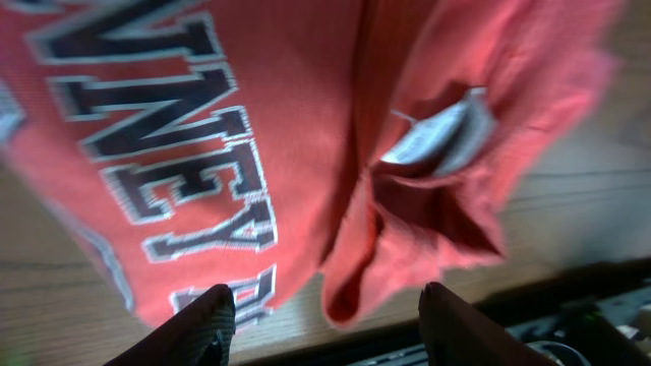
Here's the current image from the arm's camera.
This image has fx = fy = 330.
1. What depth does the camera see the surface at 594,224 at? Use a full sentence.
The surface at 594,224 appears at a camera distance of 11.9 inches.
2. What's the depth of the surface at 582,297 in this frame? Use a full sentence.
The camera is separated from the surface at 582,297 by 12.8 inches.
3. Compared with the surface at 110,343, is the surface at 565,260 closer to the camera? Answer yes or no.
no
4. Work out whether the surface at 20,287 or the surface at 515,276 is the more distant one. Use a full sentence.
Between the surface at 515,276 and the surface at 20,287, the one that lies farther from the camera is the surface at 515,276.
